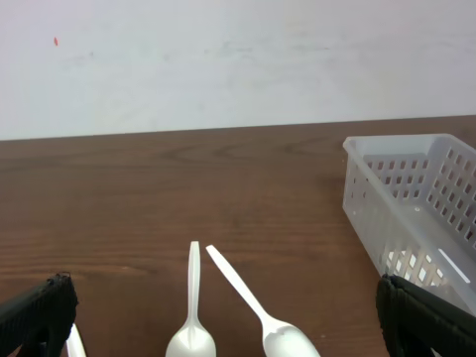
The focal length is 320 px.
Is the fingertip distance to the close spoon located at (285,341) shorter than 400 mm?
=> Yep.
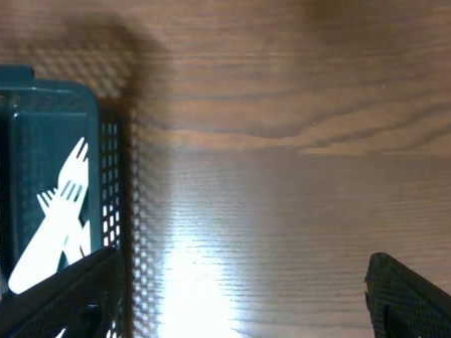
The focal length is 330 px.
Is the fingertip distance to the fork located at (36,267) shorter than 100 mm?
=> Nope.
